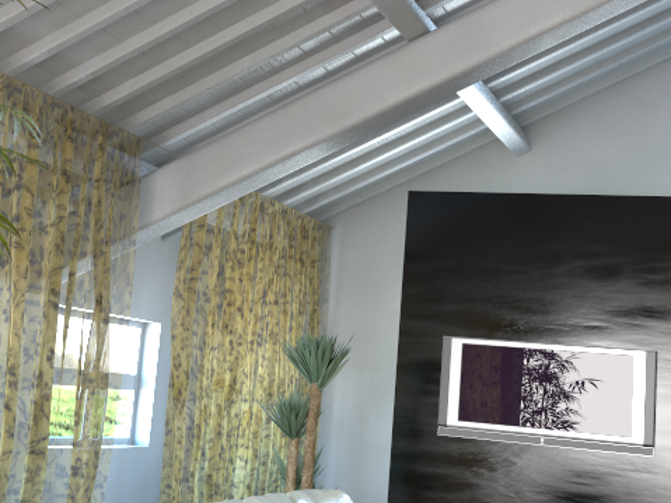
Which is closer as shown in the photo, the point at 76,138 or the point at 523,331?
the point at 523,331

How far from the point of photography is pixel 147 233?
7.53 metres

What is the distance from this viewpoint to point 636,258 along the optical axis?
26.4 feet

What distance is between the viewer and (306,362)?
733cm

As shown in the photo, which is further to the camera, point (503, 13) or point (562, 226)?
point (562, 226)

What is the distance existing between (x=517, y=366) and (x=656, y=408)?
87 cm

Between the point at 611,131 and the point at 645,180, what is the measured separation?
468mm

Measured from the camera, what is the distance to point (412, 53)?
7.00 meters

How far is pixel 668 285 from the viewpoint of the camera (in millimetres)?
7960

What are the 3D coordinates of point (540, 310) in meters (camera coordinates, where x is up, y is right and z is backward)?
(-0.37, 1.31, -8.19)

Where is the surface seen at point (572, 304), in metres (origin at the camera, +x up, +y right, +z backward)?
(-0.33, 1.51, -8.14)

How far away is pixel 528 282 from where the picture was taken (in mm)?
8239

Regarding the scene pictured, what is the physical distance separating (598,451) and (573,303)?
93 cm

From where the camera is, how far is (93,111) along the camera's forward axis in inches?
270

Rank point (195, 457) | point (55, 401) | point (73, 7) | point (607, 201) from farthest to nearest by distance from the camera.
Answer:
1. point (195, 457)
2. point (55, 401)
3. point (607, 201)
4. point (73, 7)

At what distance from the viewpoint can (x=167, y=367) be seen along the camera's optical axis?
9660 millimetres

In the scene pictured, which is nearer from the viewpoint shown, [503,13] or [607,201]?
[503,13]

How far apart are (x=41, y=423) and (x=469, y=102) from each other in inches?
280

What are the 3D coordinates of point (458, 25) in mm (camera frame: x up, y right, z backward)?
(1260, 687, -6931)

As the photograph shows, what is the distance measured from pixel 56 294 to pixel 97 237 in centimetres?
192

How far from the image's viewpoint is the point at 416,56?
6.99 metres

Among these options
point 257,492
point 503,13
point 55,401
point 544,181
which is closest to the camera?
point 503,13

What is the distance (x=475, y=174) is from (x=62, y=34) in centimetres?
491
